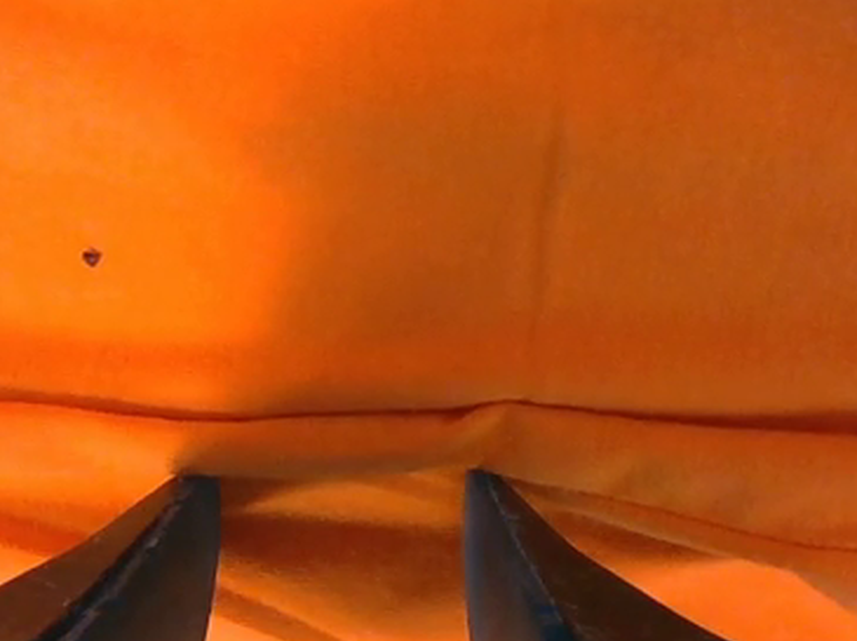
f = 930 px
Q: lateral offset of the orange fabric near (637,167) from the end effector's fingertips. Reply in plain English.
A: For the orange fabric: 3.9 cm to the right.
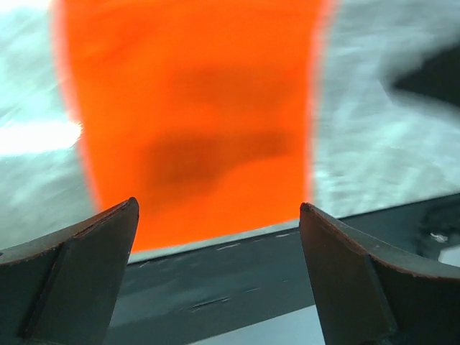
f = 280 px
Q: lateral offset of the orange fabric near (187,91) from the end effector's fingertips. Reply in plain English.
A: For the orange fabric: 2.5 cm to the left.
